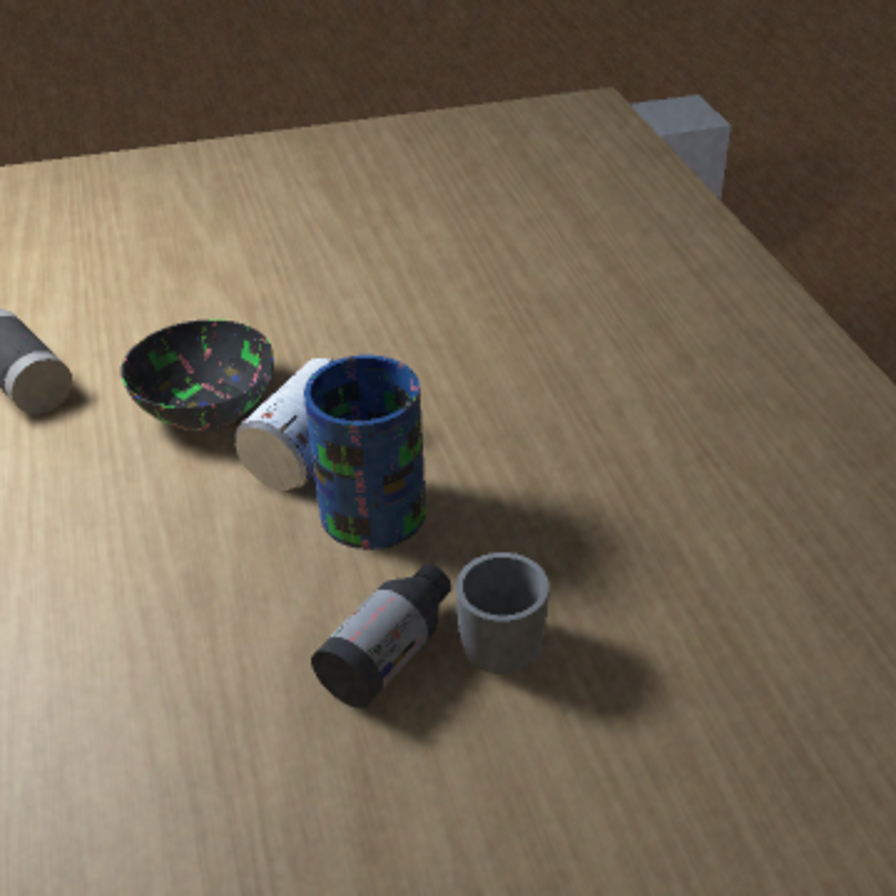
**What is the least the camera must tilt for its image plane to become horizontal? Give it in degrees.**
50 degrees

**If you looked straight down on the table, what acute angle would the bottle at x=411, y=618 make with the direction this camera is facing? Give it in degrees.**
37 degrees

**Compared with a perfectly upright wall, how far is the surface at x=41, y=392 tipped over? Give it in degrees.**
0 degrees

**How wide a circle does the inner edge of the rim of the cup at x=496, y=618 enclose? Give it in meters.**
0.06 meters

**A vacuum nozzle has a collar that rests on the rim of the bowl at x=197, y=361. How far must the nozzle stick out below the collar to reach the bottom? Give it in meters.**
0.05 meters

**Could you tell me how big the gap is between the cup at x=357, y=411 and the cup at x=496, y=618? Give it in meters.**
0.11 meters

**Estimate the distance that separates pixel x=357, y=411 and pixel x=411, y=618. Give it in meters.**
0.21 meters

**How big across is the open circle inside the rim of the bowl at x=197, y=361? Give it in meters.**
0.13 meters

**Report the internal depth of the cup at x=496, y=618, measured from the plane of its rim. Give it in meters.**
0.06 meters

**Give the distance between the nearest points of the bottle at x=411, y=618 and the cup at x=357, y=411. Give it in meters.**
0.06 meters

